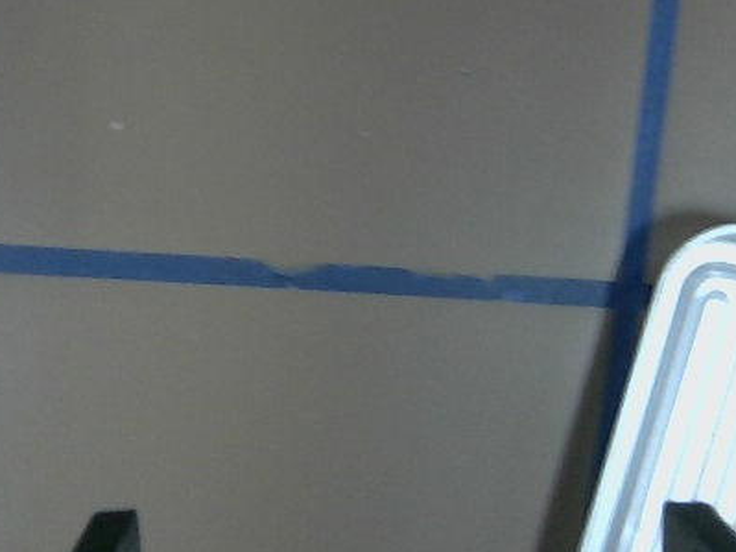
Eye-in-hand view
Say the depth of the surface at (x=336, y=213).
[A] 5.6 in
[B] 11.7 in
B
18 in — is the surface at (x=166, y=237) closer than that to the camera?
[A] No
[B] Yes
B
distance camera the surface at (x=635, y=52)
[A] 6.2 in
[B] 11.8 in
B
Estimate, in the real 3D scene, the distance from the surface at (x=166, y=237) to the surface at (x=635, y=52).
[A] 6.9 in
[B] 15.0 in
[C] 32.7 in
A
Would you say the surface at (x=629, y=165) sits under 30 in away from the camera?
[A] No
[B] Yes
B
